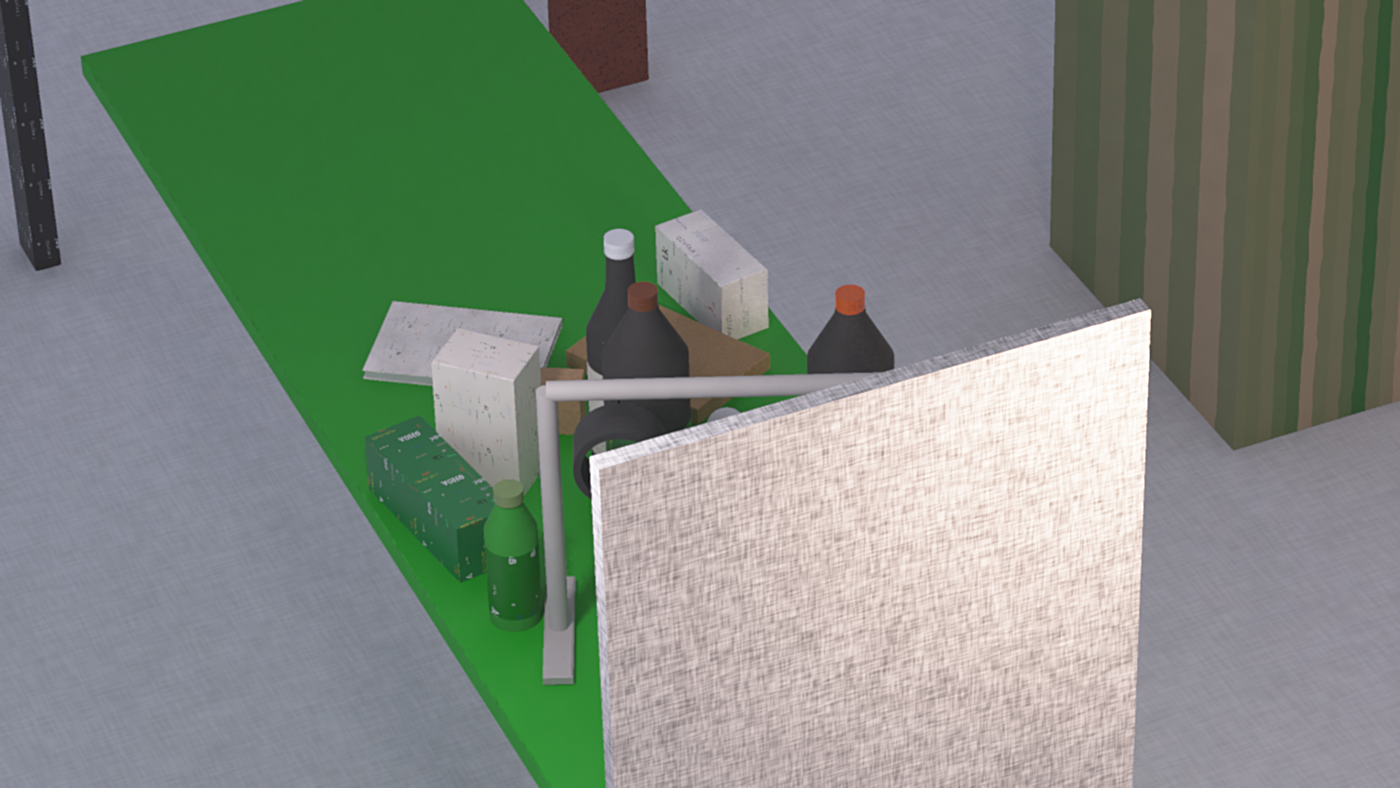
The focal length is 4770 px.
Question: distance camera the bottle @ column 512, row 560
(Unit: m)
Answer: 4.76 m

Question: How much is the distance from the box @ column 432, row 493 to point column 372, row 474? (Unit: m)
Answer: 0.12 m

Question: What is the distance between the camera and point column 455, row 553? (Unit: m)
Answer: 4.87 m

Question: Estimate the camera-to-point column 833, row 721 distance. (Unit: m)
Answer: 4.46 m

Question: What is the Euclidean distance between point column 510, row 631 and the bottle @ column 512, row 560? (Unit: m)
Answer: 0.09 m

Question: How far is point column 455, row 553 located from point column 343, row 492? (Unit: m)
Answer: 1.67 m

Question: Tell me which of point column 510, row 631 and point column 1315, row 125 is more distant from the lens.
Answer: point column 1315, row 125

